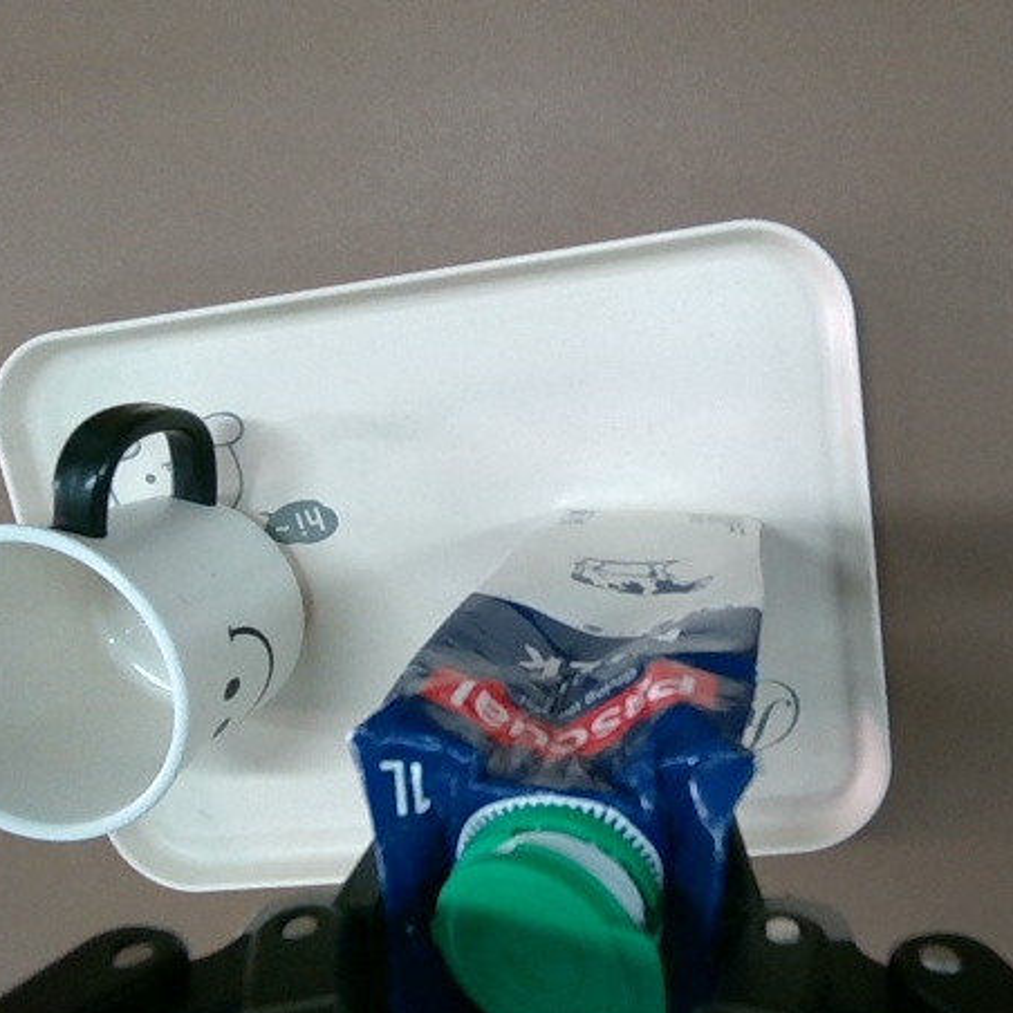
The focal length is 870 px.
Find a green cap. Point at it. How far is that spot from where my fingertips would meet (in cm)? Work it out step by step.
Where the fingertips would meet: pixel (569, 857), depth ≈ 16.4 cm
Green cap: pixel (547, 906), depth ≈ 10.9 cm
Ahead = object depth - fingertip depth = 10.9 - 16.4 = -5.5 cm
Right of the fingertips ≈ 0.1 cm
Down from the fingertips ≈ -1.4 cm
Total distance = √(ahead² + right² + down²) = √((-5.5)² + 0.1² + (-1.4)²) = 5.7 cm
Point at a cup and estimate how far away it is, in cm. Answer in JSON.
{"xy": [86, 648], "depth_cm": 31.4}
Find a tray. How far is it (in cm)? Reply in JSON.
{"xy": [404, 420], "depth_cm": 30.9}
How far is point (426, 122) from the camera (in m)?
0.288
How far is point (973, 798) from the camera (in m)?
0.317
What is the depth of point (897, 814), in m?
0.321
